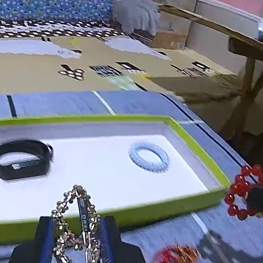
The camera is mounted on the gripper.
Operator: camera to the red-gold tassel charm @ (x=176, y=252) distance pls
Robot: 21.6 cm
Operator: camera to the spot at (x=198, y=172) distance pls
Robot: 33.1 cm
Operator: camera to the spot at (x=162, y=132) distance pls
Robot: 39.4 cm
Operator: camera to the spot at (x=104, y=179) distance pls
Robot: 27.7 cm
